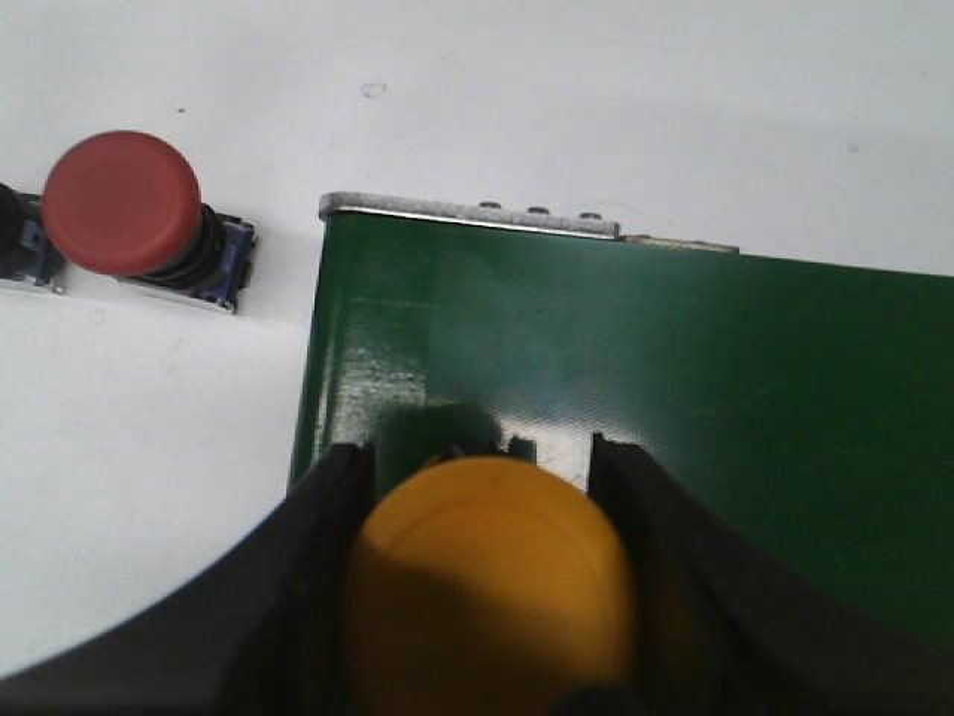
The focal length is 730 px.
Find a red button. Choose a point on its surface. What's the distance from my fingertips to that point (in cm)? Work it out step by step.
Where the fingertips would meet: pixel (475, 536), depth ≈ 11.6 cm
Red button: pixel (121, 194), depth ≈ 18.9 cm
Ahead = object depth - fingertip depth = 18.9 - 11.6 = 7.3 cm
Right of the fingertips ≈ -9.0 cm
Down from the fingertips ≈ -6.7 cm
Distance = sqrt(ahead^2 + right^2 + down^2) = sqrt(7.3^2 + (-9.0)^2 + (-6.7)^2) = 13.4 cm
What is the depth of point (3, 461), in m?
0.248
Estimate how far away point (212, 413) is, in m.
0.253
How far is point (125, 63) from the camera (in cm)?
27.1
